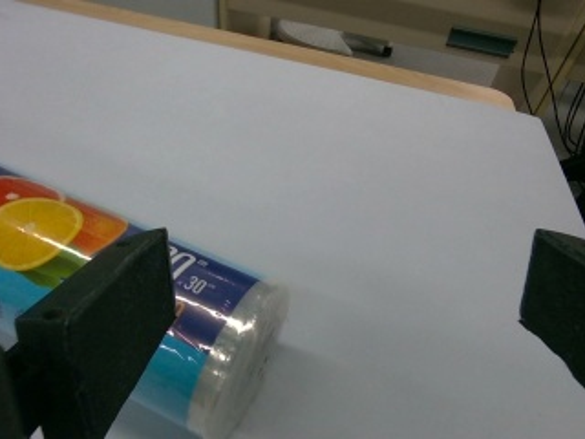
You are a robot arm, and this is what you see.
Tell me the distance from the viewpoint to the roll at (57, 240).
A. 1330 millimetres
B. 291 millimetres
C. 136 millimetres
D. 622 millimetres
C
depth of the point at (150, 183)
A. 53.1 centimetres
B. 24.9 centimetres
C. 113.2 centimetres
B
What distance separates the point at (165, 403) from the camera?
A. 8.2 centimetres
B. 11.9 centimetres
B
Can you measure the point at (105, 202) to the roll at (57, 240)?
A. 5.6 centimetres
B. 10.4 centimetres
B
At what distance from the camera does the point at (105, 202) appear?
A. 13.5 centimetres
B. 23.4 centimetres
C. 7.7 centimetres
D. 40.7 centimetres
B
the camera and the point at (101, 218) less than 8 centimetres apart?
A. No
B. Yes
A
